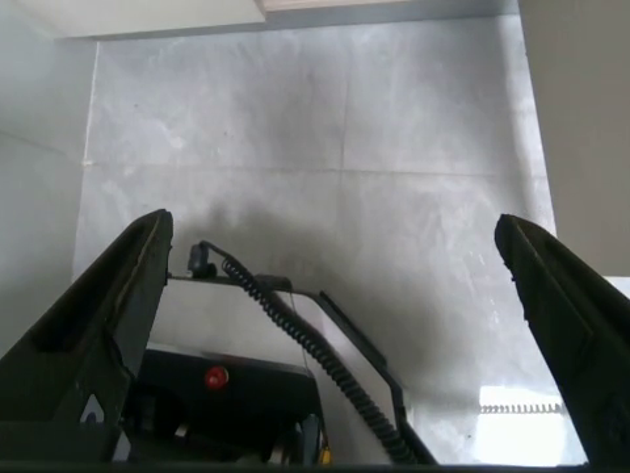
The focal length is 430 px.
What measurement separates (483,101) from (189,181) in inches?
22.16

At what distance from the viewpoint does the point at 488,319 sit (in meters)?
0.696

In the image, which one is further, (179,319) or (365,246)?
(365,246)

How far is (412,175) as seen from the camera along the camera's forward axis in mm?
744

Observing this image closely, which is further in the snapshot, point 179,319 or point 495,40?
point 495,40

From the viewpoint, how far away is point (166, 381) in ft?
1.858

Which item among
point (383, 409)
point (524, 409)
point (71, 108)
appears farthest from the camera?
point (71, 108)

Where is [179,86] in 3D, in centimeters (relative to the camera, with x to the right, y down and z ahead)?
(-28.0, -31.0, 87.1)

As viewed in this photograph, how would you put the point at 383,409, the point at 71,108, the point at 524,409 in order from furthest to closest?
the point at 71,108 → the point at 524,409 → the point at 383,409

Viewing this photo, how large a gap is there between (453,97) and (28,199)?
80.4cm

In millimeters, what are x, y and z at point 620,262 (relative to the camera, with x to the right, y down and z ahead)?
(289, 24, 409)

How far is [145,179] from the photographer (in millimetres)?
881

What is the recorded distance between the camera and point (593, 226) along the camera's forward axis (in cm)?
45.5

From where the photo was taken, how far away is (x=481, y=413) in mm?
690

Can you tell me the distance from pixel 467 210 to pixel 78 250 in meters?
0.792

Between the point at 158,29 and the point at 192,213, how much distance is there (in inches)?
13.59

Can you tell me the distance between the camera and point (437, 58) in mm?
747

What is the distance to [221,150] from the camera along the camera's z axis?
83.9cm

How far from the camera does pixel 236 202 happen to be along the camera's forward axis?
2.701ft

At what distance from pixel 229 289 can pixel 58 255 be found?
53.9 cm

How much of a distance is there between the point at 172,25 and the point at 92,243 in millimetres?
474

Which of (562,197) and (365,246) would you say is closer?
(562,197)

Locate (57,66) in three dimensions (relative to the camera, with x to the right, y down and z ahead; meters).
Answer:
(-0.508, -0.335, 0.823)
